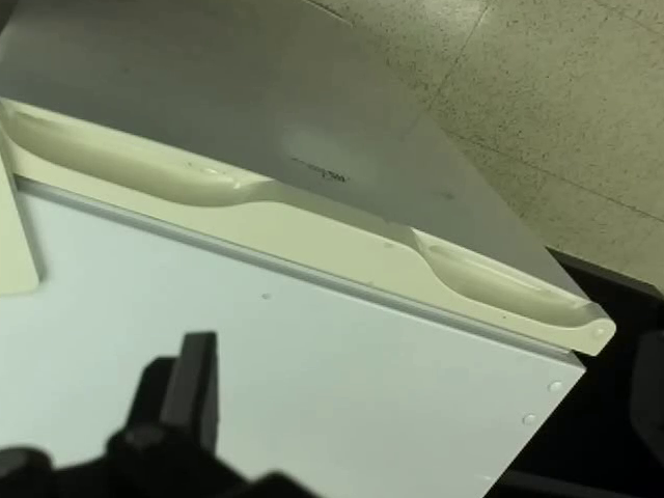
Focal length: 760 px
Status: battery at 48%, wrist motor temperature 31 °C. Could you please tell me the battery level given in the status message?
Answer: The battery level is 48%.
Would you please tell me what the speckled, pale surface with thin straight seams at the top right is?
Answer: A tiled floor
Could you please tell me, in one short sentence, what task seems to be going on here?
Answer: The gripper seems to be approaching a small fridge, perhaps to open or close its door.
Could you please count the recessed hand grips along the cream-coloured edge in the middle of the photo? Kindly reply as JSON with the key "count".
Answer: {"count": 2}
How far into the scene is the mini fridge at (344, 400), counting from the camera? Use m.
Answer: 0.531
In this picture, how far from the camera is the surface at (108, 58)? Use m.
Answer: 0.515
